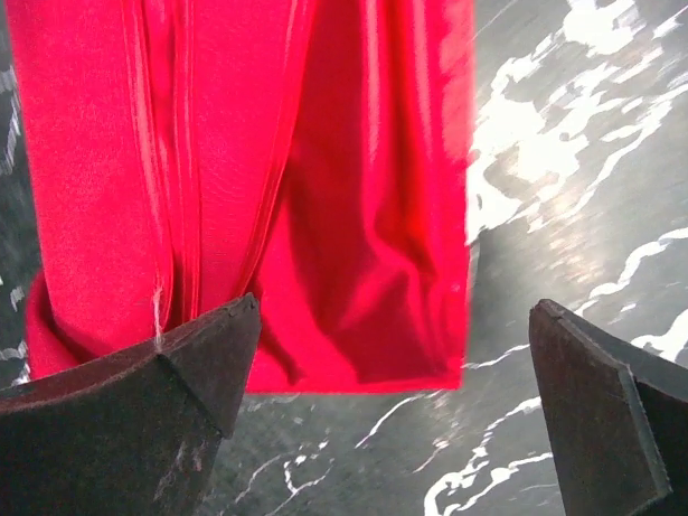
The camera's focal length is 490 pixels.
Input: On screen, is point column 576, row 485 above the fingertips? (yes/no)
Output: No.
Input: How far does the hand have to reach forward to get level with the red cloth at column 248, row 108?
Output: Around 9.2 centimeters to go.
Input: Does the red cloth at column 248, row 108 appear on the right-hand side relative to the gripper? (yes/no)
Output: no
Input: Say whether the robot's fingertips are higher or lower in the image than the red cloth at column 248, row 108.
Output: The robot's fingertips are lower in the image.
